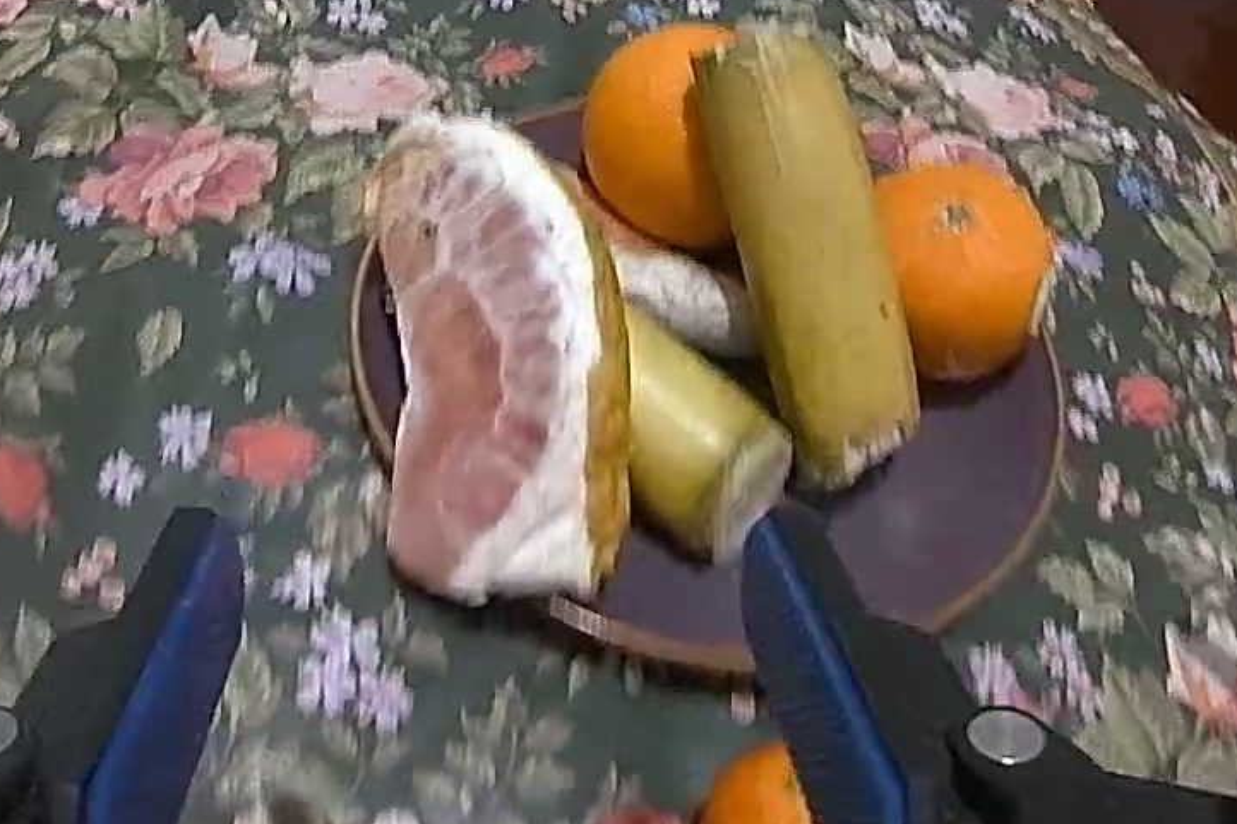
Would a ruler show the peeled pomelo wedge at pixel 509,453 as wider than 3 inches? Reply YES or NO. NO
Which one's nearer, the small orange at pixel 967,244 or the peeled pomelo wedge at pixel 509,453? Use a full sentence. In the comparison between the small orange at pixel 967,244 and the peeled pomelo wedge at pixel 509,453, the closer to the camera is the peeled pomelo wedge.
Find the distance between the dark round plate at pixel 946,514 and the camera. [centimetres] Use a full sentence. In this image, the depth of the dark round plate at pixel 946,514 is roughly 24.4 centimetres.
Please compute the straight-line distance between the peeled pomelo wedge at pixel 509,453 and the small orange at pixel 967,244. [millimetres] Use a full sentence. A straight line from the peeled pomelo wedge at pixel 509,453 to the small orange at pixel 967,244 would be 133 millimetres long.
